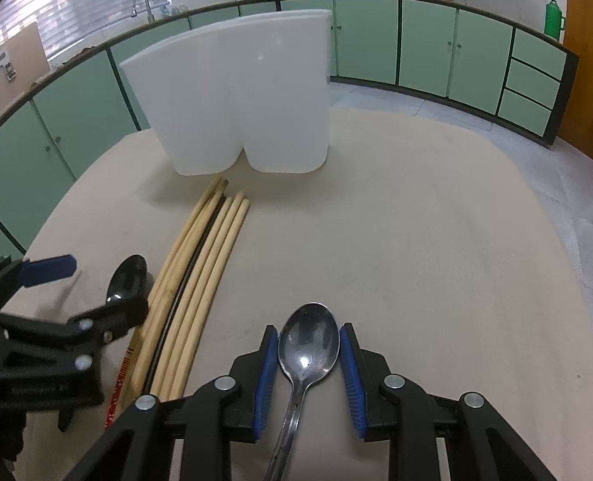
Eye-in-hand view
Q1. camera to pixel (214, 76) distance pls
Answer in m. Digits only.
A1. 0.133

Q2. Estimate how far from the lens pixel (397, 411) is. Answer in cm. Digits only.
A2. 6.1

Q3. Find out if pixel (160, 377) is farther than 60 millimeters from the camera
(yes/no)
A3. Yes

